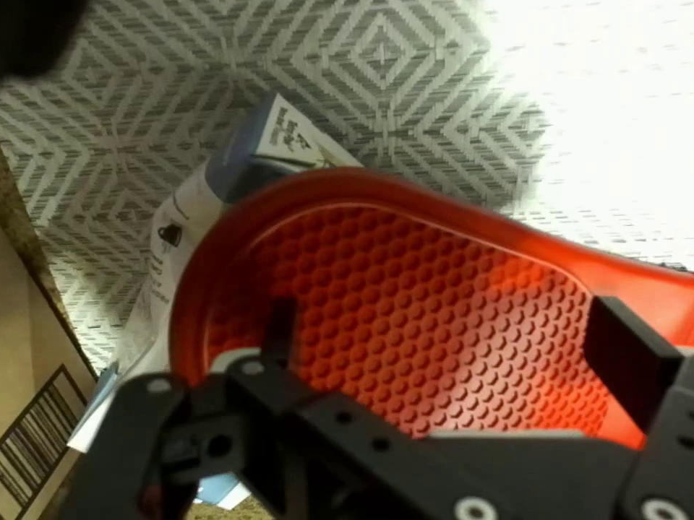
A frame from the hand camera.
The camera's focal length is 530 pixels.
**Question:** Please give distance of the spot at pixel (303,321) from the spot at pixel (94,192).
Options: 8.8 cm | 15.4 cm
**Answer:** 15.4 cm

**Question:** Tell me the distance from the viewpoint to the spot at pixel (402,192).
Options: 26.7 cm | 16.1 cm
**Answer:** 16.1 cm

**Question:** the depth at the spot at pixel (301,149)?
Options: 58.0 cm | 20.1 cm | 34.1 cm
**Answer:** 20.1 cm

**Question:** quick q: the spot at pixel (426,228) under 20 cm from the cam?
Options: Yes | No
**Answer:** Yes

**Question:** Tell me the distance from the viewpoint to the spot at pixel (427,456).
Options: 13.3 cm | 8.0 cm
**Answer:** 8.0 cm

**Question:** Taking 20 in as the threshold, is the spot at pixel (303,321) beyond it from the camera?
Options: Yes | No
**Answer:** No

